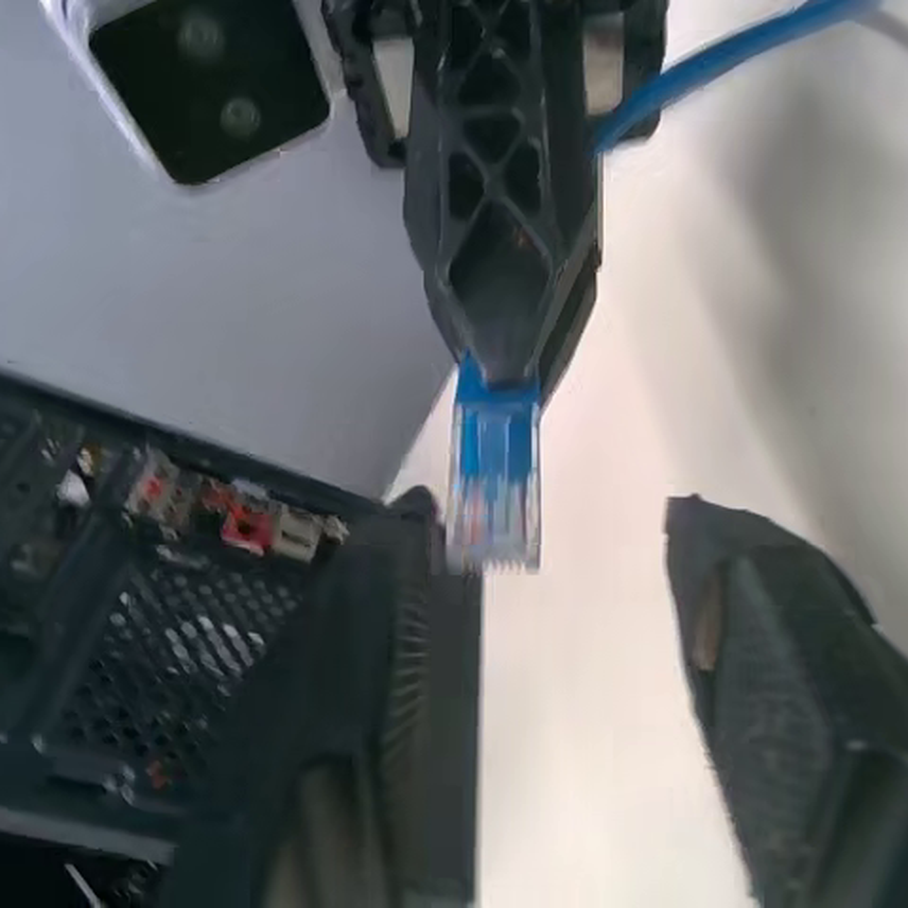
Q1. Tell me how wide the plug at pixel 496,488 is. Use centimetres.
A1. about 1.1 cm

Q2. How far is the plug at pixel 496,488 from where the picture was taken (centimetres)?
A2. about 8.9 cm

